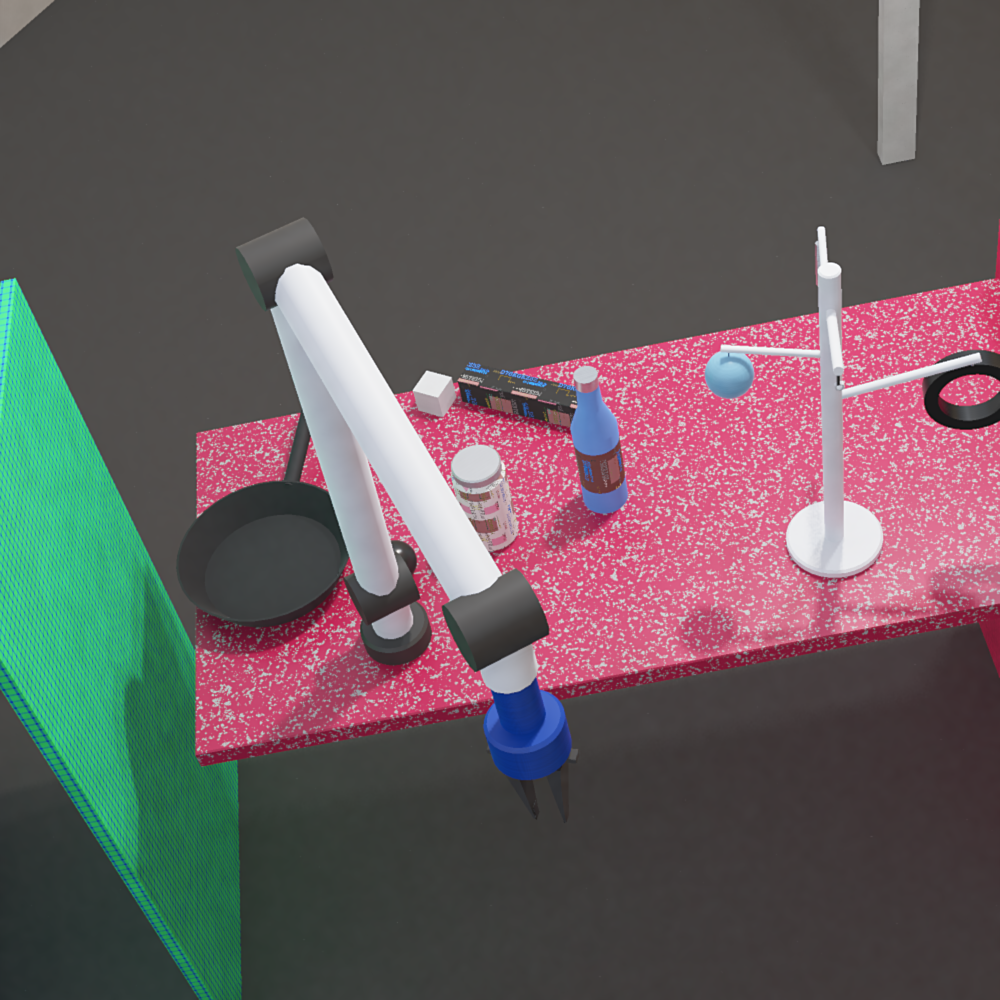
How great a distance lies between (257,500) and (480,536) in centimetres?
33.0

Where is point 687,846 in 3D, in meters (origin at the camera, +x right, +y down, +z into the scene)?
(0.305, 0.563, 2.857)

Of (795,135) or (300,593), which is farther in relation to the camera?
(795,135)

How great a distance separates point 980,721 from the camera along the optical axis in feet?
9.597

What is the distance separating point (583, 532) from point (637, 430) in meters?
0.190

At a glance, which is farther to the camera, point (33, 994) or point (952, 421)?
point (33, 994)

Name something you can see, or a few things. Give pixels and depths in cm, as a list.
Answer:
- bottle [597, 446]: 223.0 cm
- box [518, 394]: 243.6 cm

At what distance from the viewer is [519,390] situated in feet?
8.006

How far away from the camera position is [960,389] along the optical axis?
2375 millimetres

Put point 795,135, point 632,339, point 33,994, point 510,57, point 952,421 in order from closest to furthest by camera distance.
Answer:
point 952,421 < point 33,994 < point 632,339 < point 795,135 < point 510,57

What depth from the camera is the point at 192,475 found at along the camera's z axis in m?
3.584

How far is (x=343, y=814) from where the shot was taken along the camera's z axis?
299.8 centimetres

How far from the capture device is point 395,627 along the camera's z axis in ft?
7.172

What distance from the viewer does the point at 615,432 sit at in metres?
2.235

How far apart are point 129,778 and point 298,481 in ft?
1.535

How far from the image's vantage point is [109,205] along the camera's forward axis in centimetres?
422.2

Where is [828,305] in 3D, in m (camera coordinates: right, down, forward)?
(0.358, -0.212, 1.917)

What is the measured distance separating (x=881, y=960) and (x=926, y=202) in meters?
1.767
